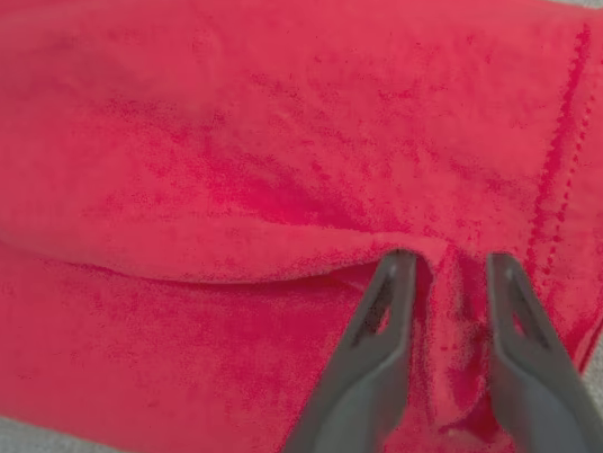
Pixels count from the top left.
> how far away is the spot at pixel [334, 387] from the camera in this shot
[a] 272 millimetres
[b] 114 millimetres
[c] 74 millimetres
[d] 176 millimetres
[c] 74 millimetres
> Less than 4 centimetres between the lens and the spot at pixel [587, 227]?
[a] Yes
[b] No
[b] No
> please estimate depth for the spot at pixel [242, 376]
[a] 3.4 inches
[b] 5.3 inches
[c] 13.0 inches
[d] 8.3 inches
[b] 5.3 inches
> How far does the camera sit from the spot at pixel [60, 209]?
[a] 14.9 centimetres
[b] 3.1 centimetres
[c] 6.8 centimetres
[a] 14.9 centimetres
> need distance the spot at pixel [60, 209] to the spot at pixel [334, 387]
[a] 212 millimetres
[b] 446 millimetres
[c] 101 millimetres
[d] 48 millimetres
[c] 101 millimetres
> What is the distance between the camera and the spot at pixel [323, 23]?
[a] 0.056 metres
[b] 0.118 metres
[b] 0.118 metres
